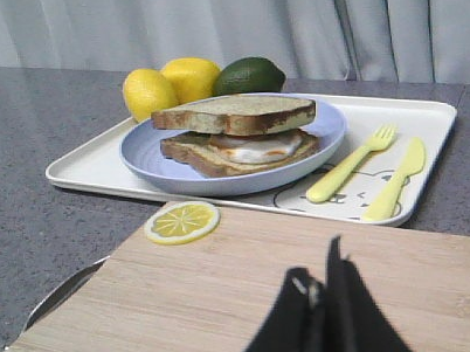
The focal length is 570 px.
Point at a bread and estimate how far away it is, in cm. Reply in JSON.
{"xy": [236, 115], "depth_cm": 50.5}
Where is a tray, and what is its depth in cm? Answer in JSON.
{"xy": [90, 167], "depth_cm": 59.8}
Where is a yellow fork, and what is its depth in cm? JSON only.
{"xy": [319, 193], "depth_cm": 49.9}
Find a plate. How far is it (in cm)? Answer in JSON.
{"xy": [156, 164], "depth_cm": 56.8}
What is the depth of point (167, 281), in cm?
39.3
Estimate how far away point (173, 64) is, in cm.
72.0
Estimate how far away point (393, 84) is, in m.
0.761
